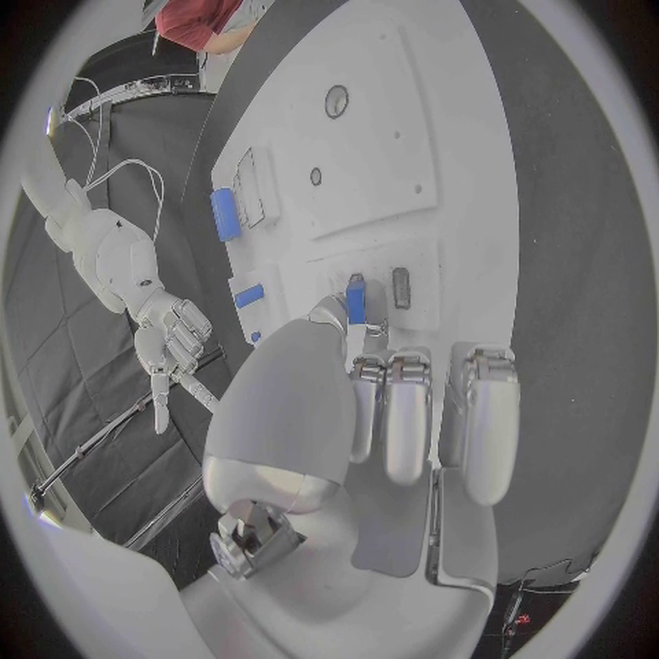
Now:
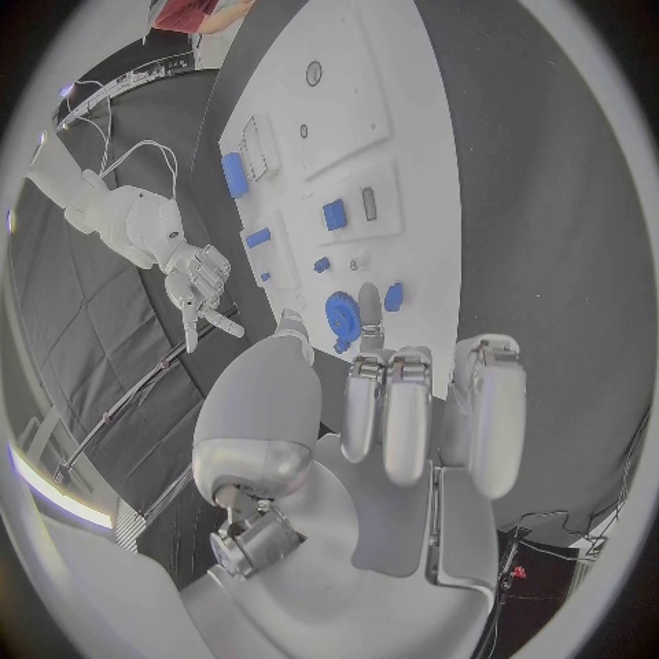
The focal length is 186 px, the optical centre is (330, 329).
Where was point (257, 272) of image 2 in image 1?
[246, 329]
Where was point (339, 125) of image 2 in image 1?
[369, 177]
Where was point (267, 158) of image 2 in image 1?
[264, 203]
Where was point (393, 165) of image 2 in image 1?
[437, 243]
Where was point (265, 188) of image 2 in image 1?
[261, 238]
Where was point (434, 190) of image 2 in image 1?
[486, 283]
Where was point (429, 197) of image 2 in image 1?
[478, 291]
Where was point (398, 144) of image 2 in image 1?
[447, 218]
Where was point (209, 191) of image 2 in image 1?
[198, 225]
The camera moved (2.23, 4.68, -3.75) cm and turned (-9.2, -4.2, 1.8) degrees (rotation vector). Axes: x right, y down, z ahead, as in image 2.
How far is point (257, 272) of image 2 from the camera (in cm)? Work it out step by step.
Match in image 1: (246, 329)
Lens distortion: too large to triangulate
Depth ≈ 35.9 cm
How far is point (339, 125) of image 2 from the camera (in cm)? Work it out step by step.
Match in image 1: (369, 177)
Lens distortion: too large to triangulate
Depth ≈ 13.0 cm
